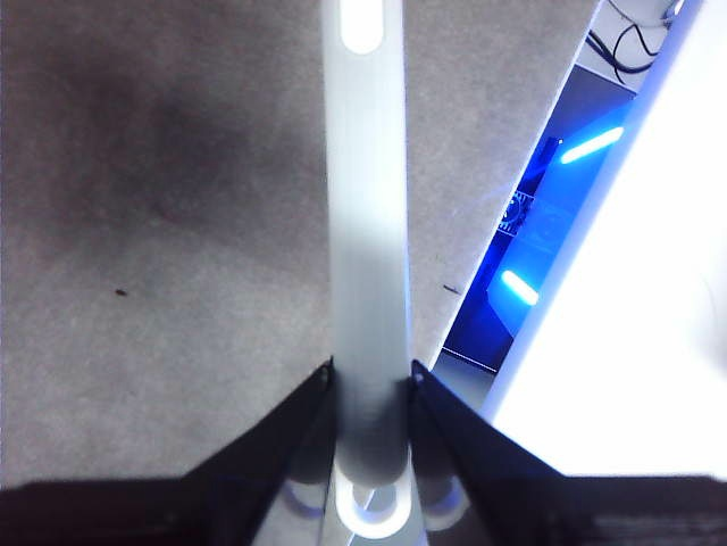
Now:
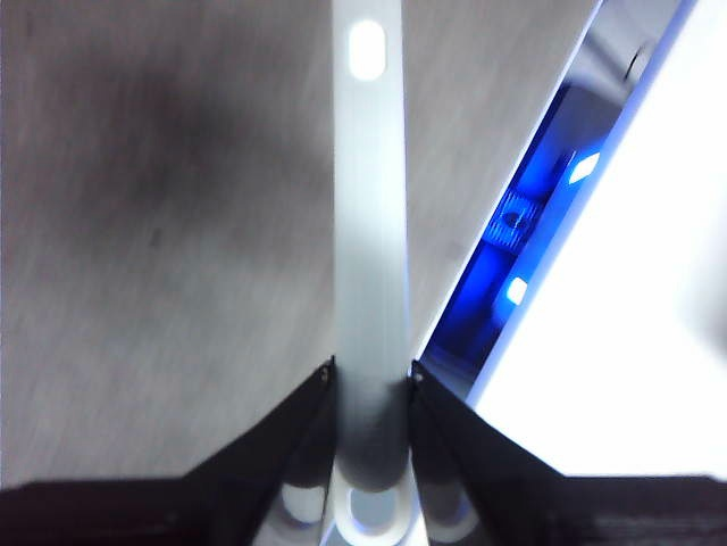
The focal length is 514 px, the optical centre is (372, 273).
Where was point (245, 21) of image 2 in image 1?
[204, 45]
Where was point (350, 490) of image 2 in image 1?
moved
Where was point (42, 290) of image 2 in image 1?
[3, 354]
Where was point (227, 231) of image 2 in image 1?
[201, 279]
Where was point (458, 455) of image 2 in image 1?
on the gripper
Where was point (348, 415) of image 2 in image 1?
moved
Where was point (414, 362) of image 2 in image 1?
on the gripper
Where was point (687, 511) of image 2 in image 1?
on the gripper
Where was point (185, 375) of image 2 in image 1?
[166, 436]
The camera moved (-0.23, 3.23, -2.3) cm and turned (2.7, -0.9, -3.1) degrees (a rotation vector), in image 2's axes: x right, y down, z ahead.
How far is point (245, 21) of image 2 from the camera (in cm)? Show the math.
Match in image 1: (204, 45)
Lens distortion: small
With the camera's turn undone = (204, 45) rotated by (-2.7, 0.9, 3.1) degrees = (228, 66)
Parallax in y = 66 − 21 = 45 px
Pixels from centre = 66 − 273 = -207 px
Depth = (focal length × move down − pixels from centre × move ahead) ÷ parallax = (514 × 3.23 − (-207) × (-2.3)) ÷ 45 = (1660.22 − 476.1) ÷ 45 = 1184.12 ÷ 45 = 26.3 cm
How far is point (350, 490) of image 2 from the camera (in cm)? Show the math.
Match in image 1: it moved, so can't triangulate
Depth ≈ 11.7 cm
